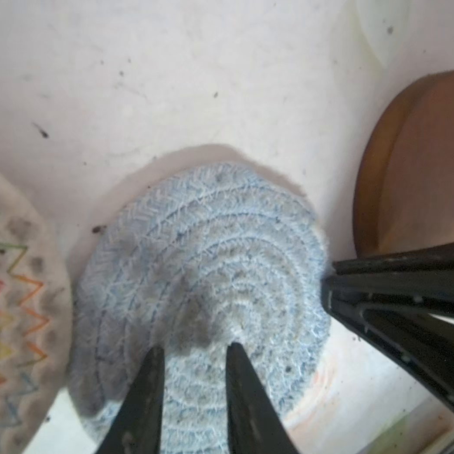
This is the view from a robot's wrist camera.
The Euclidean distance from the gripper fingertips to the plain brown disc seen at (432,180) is thirteen centimetres.
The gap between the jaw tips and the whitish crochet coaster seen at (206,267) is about three centimetres.
